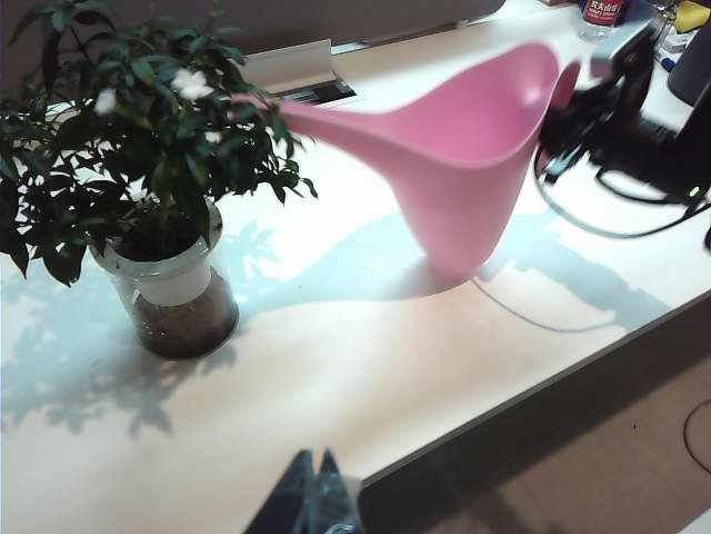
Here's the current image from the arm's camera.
Find the distance between point (447, 344) and the camera. Report lengths in millimetres.
Answer:
544
Camera-to-point (114, 367) range (millimetres)?
Answer:
508
Quick sanity check: point (242, 274) more than 400 millimetres out from the camera? Yes or no?
Answer:
Yes.
